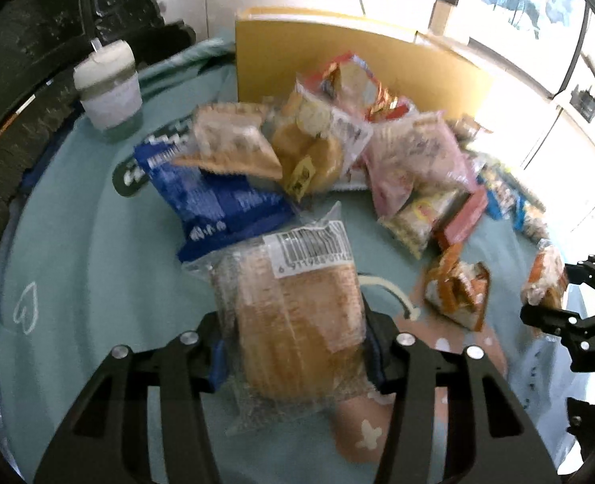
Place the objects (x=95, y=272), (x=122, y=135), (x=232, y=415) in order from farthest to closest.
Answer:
(x=122, y=135) > (x=95, y=272) > (x=232, y=415)

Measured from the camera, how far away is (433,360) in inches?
2.52

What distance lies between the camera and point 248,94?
22.0 cm

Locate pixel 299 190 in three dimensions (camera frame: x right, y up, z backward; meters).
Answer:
(0.001, 0.035, -0.162)

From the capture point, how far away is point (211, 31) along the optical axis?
1.049ft

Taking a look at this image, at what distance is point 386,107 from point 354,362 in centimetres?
18.6

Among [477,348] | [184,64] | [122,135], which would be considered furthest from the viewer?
[184,64]

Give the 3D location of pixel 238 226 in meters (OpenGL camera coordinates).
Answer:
(-0.036, 0.009, -0.149)

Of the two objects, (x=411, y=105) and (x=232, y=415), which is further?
(x=411, y=105)

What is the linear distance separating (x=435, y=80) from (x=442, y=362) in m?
0.287

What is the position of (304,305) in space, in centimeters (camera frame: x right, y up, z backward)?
(0.2, -2.3, -8.7)

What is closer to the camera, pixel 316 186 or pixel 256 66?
pixel 316 186

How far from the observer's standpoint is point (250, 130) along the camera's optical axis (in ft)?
0.445

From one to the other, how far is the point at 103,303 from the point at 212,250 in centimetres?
9.4

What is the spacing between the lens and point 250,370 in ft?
0.279

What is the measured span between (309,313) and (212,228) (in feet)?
0.279

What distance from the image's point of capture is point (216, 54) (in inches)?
11.84

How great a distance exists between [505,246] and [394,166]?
159 millimetres

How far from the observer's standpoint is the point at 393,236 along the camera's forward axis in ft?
0.599

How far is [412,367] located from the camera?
0.063 meters

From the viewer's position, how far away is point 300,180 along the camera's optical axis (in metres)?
0.160

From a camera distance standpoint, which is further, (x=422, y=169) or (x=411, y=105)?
(x=411, y=105)

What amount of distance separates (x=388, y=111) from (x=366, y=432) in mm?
231
